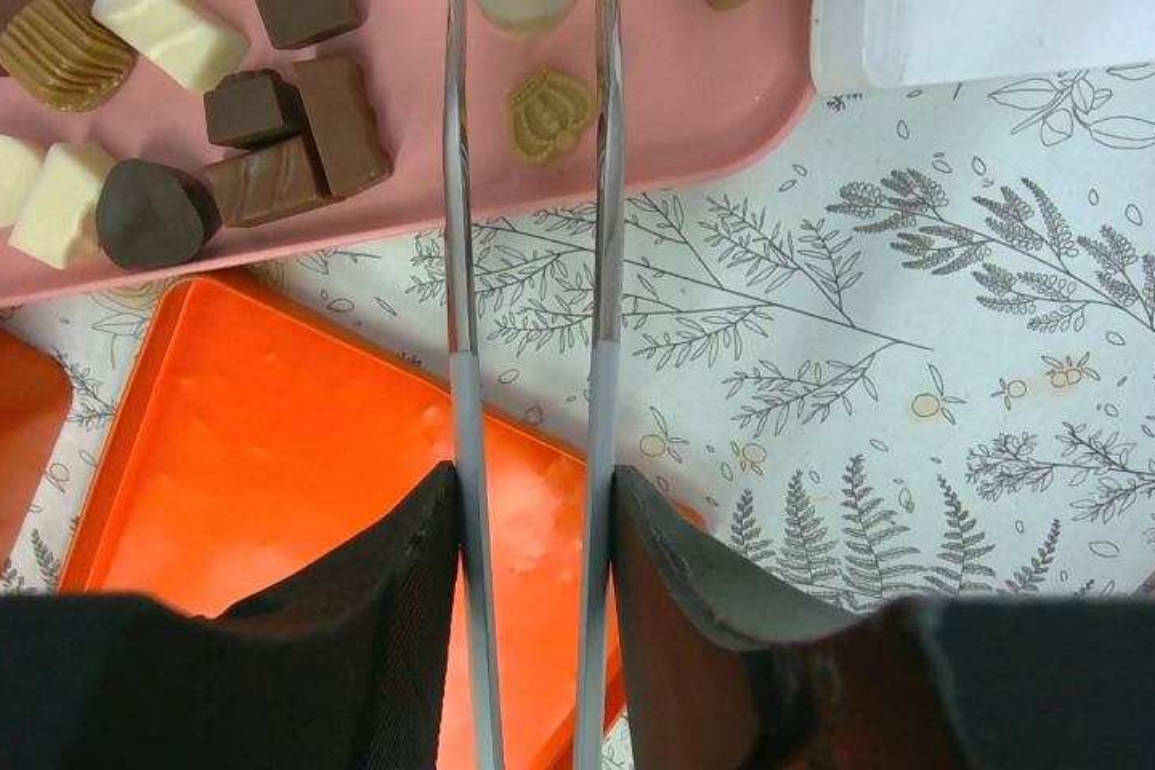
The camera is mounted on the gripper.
The brown bar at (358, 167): which way does the pink tray at (717, 72) have to move to get there, right or left?
A: left
B: right

A

Based on the image, is the brown bar less than 1.5in across?
A: No
B: Yes

B

